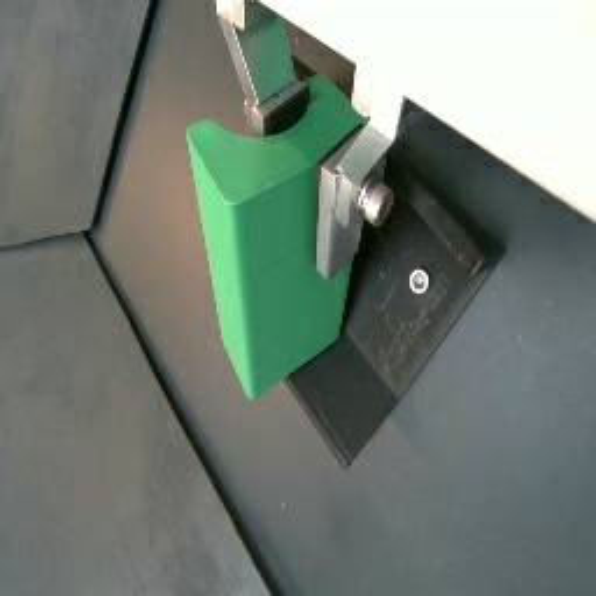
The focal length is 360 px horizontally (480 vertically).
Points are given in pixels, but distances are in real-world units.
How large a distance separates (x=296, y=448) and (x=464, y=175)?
0.531ft

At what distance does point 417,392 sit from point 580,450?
0.234ft

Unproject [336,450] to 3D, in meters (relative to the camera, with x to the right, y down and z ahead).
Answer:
(0.023, 0.059, 0.186)

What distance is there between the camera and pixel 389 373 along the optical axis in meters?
0.20

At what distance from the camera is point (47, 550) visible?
271 millimetres

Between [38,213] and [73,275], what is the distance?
5.7 centimetres

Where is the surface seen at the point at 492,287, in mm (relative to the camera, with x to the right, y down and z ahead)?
(97, -4, 174)

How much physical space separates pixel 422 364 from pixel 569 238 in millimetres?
76

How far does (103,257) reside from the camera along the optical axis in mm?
364

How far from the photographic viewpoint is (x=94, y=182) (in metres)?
0.34

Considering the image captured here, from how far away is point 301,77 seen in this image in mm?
180

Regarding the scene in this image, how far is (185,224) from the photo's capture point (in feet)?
0.96

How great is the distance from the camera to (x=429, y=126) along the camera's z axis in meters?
0.18

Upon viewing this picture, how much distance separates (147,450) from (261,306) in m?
0.20

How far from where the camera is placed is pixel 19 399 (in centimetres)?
31.4

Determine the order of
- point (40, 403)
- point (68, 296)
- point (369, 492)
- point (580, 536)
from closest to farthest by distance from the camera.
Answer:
point (580, 536) < point (369, 492) < point (40, 403) < point (68, 296)

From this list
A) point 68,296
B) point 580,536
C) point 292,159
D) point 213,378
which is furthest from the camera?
point 68,296

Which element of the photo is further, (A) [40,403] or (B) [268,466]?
(A) [40,403]

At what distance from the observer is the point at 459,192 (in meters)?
0.18

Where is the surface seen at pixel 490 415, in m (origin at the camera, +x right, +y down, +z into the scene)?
(0.098, 0.044, 0.178)

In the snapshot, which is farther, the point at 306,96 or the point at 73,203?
the point at 73,203

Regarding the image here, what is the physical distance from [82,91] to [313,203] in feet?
0.92

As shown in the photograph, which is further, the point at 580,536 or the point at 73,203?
the point at 73,203
